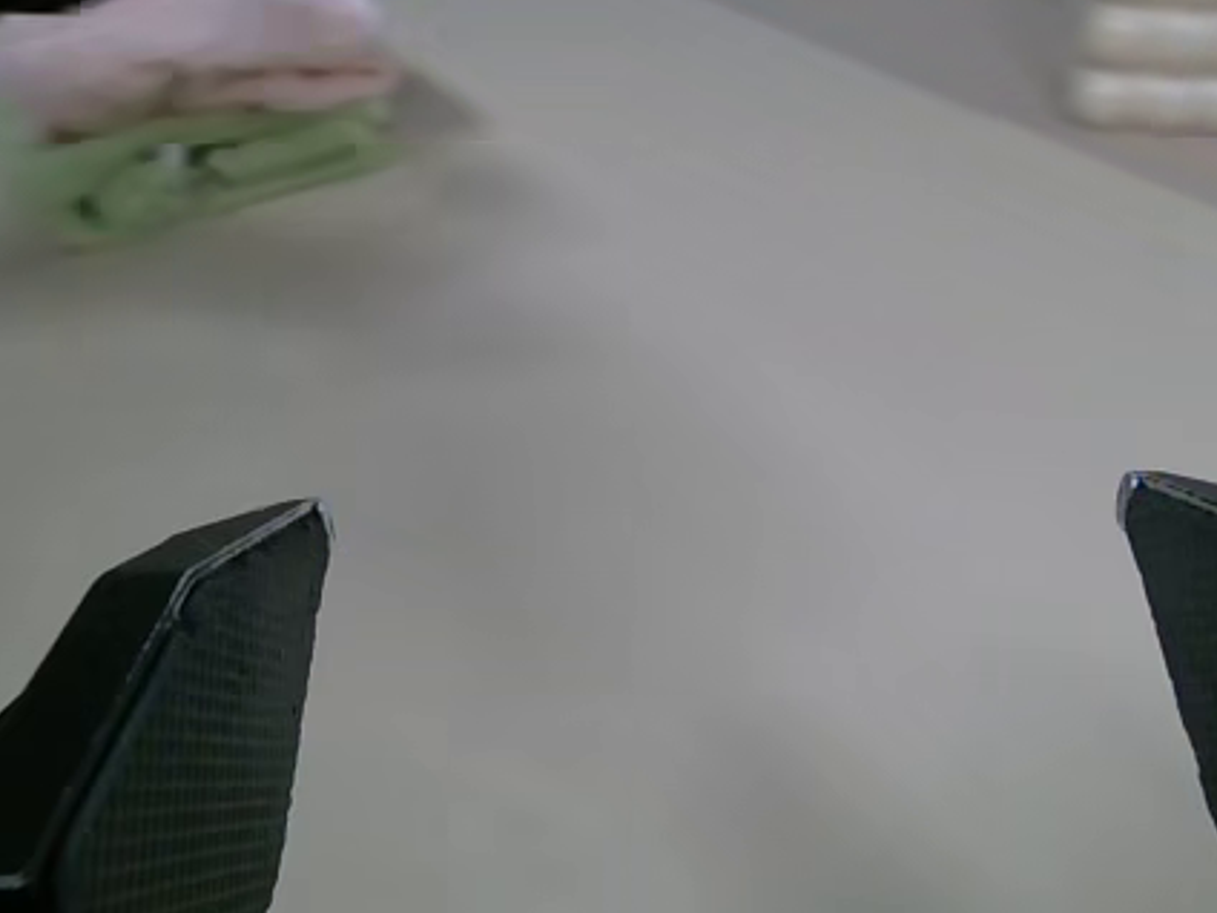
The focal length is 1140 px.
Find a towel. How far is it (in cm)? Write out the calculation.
Location: (156, 176)
Opposite edges: (11, 171), (359, 176)
Apparent span = √((359 − 11)² + (176 − 171)²) = 348 px
Real span ≈ 13.4 cm
Distance from the camera = focal length × real span ÷ apparent span = 1140 × 13.4 ÷ 348 = 43.9 cm
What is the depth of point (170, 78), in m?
0.437
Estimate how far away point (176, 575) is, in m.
0.073
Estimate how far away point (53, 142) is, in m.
0.429
